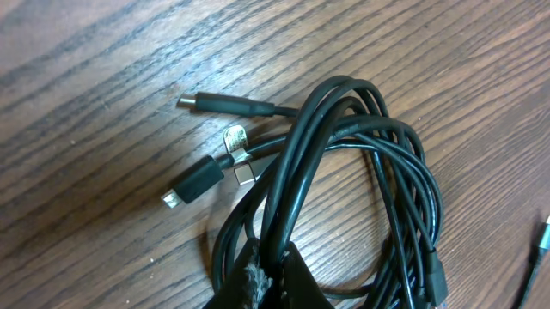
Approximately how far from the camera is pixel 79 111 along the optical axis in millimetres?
109

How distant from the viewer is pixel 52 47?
104 mm

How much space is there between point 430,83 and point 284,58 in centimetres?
10.3

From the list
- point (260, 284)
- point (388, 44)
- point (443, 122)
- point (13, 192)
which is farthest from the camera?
point (443, 122)

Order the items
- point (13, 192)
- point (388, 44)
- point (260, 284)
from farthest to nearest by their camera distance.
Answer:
1. point (388, 44)
2. point (13, 192)
3. point (260, 284)

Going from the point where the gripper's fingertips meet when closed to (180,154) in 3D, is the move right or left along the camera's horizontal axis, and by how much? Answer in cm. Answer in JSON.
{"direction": "left", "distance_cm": 4.1}

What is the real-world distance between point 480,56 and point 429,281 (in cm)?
15.8

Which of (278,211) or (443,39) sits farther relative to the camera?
(443,39)

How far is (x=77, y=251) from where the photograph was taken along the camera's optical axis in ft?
0.365

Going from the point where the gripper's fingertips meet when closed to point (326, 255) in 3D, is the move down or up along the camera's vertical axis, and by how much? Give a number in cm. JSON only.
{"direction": "down", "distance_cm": 2.3}

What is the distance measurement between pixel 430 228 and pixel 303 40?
0.136 metres

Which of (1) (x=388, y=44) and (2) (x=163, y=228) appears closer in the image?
(2) (x=163, y=228)

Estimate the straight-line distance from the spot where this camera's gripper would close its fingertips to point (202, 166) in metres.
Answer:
0.051

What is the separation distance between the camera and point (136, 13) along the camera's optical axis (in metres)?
0.114

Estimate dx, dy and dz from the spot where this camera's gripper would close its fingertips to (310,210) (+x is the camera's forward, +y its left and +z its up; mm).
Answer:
(56, -20, 4)

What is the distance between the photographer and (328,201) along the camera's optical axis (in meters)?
0.155

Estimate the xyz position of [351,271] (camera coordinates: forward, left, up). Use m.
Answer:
(0.164, -0.044, -0.069)

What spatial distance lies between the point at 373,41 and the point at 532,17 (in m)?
0.157

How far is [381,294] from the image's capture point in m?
0.167

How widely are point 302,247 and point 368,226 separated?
0.145 ft

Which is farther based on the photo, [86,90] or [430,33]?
[430,33]

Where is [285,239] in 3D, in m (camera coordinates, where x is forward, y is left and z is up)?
(0.082, -0.003, -0.025)

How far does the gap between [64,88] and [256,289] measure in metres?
0.105

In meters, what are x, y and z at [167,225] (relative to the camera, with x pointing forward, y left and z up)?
(0.124, 0.048, -0.031)

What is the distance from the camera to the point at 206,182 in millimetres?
125

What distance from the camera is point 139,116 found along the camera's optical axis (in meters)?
0.117

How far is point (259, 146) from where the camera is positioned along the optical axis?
134 mm
